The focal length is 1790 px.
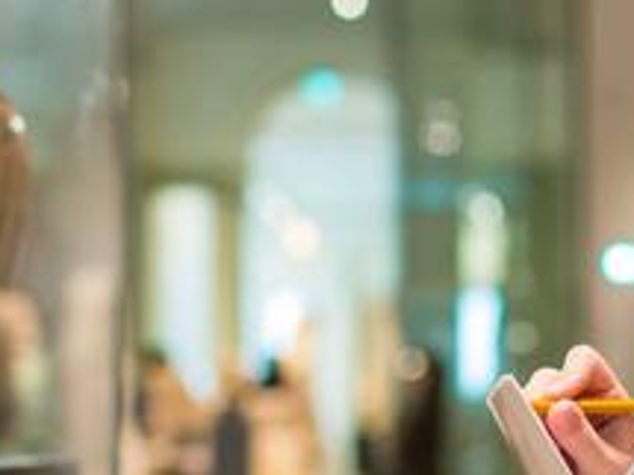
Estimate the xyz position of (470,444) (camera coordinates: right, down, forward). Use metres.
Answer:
(0.85, 1.16, 9.98)

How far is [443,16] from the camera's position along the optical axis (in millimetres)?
10344

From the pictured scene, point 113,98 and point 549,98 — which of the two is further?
point 549,98

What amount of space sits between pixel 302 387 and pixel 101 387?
5944mm

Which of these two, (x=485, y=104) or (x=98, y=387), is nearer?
(x=98, y=387)

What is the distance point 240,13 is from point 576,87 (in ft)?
8.37

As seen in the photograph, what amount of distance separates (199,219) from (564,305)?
2563 millimetres

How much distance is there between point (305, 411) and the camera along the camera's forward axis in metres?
8.42

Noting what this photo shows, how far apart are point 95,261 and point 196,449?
5.38 metres

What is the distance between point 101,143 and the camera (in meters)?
2.51

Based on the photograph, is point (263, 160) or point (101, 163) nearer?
point (101, 163)

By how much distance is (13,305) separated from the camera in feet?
9.37

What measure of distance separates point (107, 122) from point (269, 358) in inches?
239

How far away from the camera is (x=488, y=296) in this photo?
10134 mm

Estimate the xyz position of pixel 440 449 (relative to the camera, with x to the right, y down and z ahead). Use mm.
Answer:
(652, 1124, 9445)

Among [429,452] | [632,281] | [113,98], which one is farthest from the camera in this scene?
[429,452]

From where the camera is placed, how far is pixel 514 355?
9.59 meters

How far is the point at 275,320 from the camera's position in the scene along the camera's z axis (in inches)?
371

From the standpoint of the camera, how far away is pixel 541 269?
954 centimetres

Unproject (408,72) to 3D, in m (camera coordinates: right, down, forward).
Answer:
(0.54, -0.97, 10.58)

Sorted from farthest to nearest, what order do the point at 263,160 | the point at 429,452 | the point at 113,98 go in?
the point at 263,160 → the point at 429,452 → the point at 113,98

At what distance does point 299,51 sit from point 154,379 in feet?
11.3

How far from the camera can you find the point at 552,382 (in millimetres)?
1196
